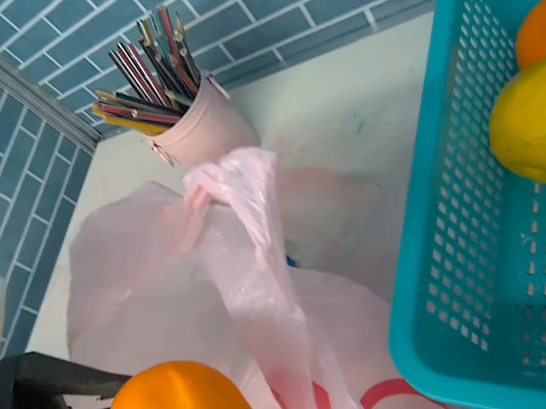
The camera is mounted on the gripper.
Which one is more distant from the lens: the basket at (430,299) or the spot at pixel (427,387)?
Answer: the basket at (430,299)
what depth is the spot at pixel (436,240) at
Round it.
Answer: 33 centimeters
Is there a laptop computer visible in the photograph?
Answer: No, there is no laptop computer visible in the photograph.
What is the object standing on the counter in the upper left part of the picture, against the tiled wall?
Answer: It is a pink cup-shaped container filled with pencils.
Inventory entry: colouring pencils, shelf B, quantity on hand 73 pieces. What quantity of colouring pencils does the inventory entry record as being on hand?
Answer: 73 pieces
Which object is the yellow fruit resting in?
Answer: The yellow fruit is resting in the teal perforated plastic basket.
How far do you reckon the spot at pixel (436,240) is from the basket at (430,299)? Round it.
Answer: 4 centimeters
